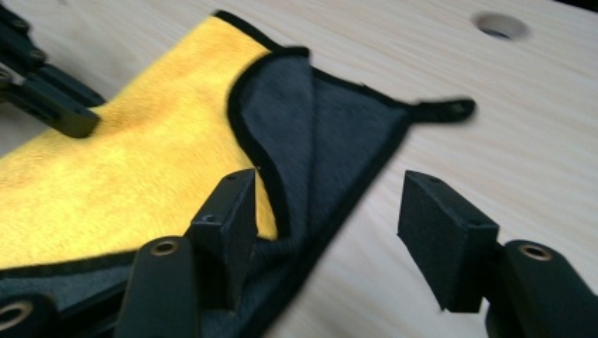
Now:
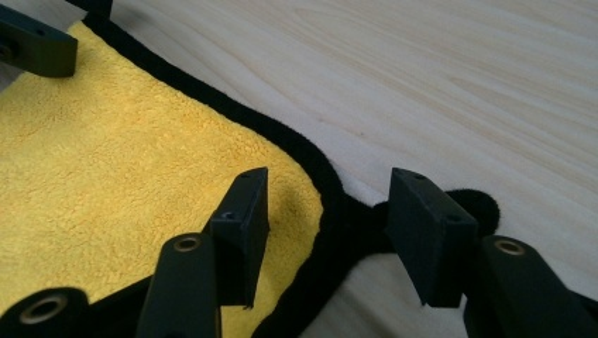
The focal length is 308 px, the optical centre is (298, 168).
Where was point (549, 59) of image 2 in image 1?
[435, 34]
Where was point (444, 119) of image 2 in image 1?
[383, 55]
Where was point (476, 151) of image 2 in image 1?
[398, 67]
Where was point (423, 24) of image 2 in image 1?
[372, 15]
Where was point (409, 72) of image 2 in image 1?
[365, 35]
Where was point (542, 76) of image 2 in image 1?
[431, 40]
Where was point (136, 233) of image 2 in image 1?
[220, 97]
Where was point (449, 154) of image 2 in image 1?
[385, 68]
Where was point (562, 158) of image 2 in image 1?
[437, 71]
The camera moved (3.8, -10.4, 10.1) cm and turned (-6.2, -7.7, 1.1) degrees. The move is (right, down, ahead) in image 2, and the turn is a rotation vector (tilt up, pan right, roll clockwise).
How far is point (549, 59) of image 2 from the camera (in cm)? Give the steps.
Match in image 1: (435, 34)
Lens distortion: small
Corrected for the turn = (435, 34) rotated by (6.2, 7.7, -1.1) degrees = (495, -24)
Disparity in y = -24 − 59 = -83 px
Pixels from centre = -24 − 168 = -192 px
Depth = (focal length × move down − pixels from centre × move ahead) / disparity = (308 × (-10.4) − (-192) × 10.1) / (-83) = (-3203.2 − (-1939.2)) / (-83) = -1264 / (-83) = 15.2 cm
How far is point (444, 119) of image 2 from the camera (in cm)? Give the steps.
Match in image 1: (383, 55)
Lens distortion: small
Corrected for the turn = (383, 55) rotated by (6.2, 7.7, -1.1) degrees = (432, 6)
Disparity in y = 6 − 119 = -113 px
Pixels from centre = 6 − 168 = -162 px
Depth = (focal length × move down − pixels from centre × move ahead) / disparity = (308 × (-10.4) − (-162) × 10.1) / (-113) = (-3203.2 − (-1636.2)) / (-113) = -1567 / (-113) = 13.9 cm
